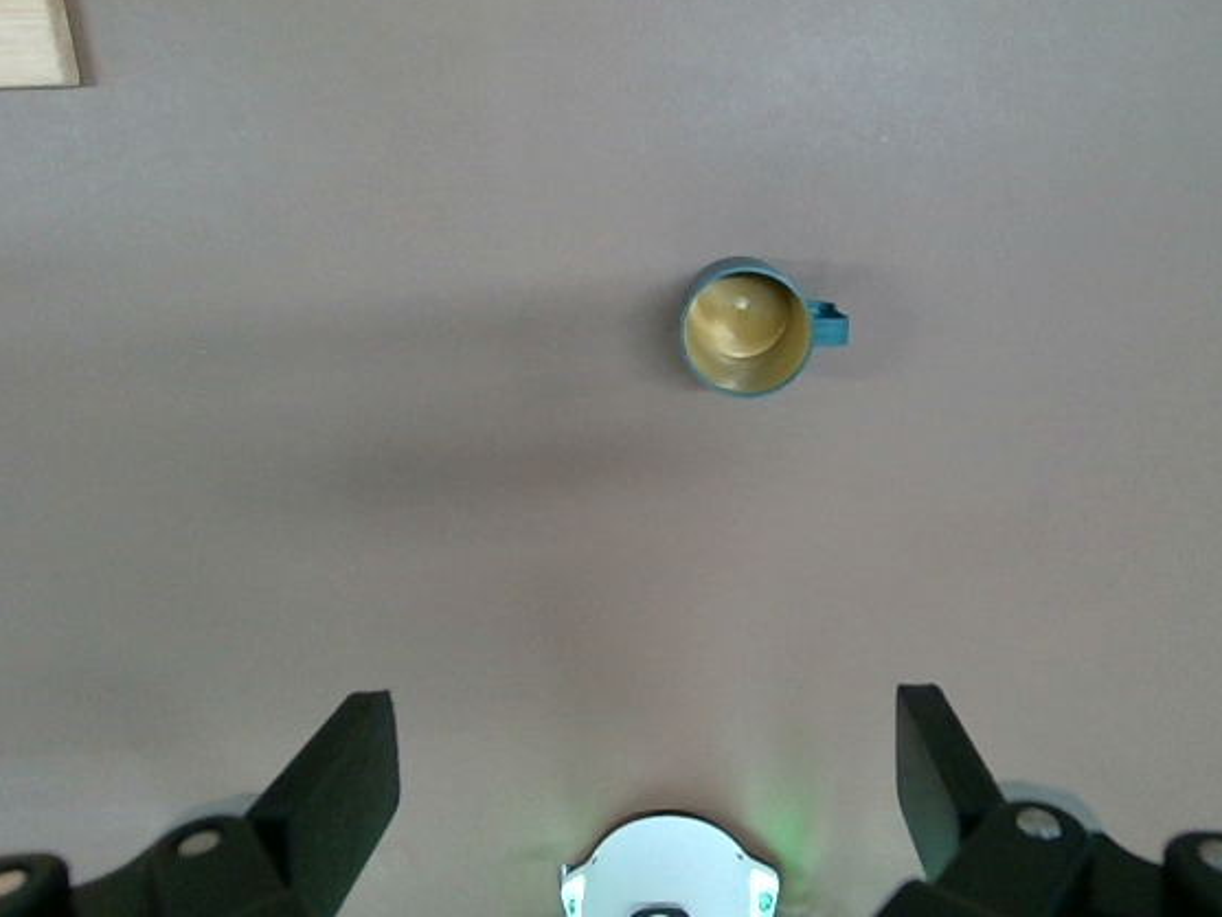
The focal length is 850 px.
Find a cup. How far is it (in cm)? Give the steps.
Location: (753, 330)
Endpoints: (721, 392), (789, 279)
Apparent span = √((789 - 721)² + (392 - 279)²) = 132 px
Real span ≈ 9.2 cm
Depth = focal length · real span / apparent span = 850 · 9.2 / 132 = 59.2 cm
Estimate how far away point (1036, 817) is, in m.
0.10
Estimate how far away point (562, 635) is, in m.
0.68
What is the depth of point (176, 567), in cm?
67.2
